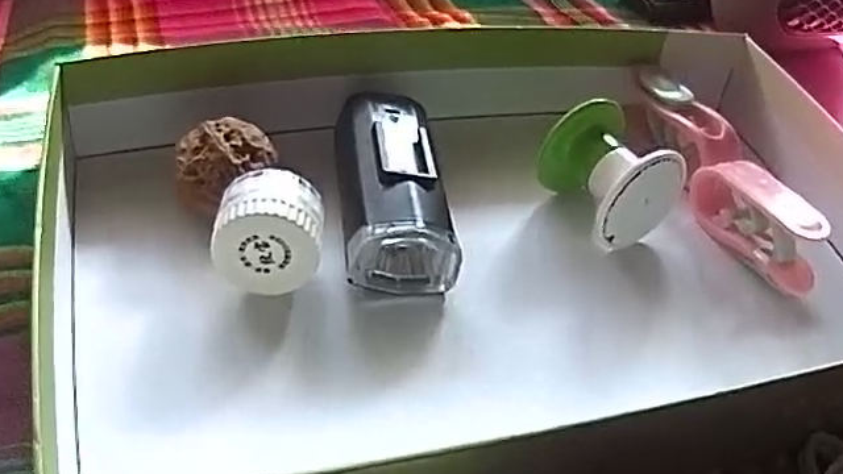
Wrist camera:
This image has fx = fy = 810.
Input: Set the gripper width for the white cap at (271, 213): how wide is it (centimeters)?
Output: around 2.6 cm
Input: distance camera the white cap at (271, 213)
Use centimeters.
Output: around 18.6 cm
